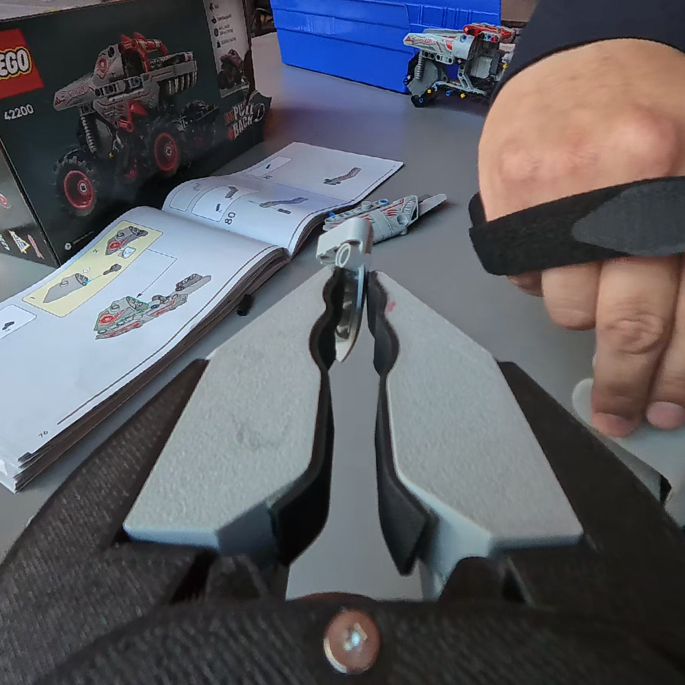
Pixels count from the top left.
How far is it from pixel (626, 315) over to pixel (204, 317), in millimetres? 206
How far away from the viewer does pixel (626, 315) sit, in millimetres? 139
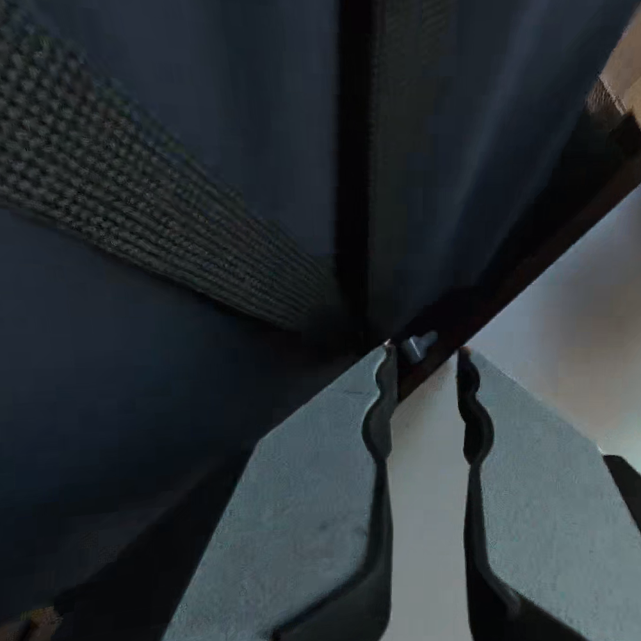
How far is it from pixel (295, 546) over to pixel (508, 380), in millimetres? 62
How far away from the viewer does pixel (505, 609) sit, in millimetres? 60
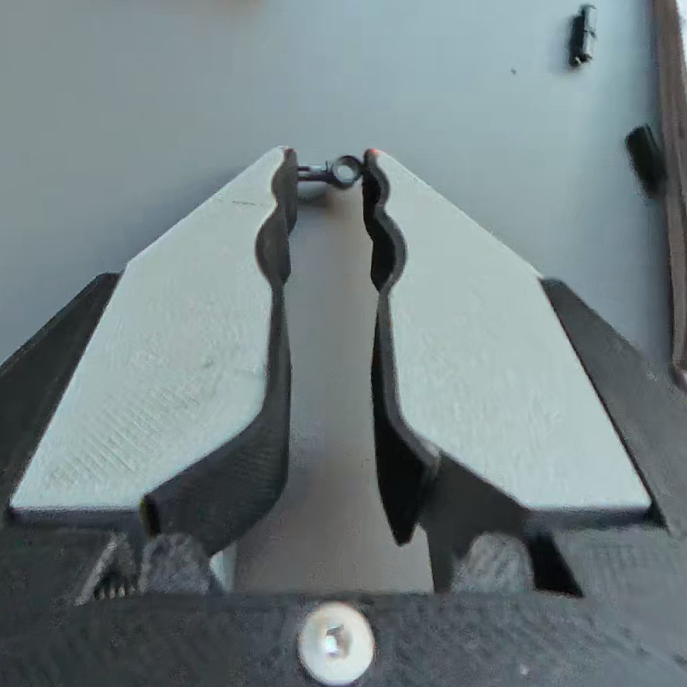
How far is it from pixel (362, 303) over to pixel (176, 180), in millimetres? 55
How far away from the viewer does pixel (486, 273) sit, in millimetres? 96
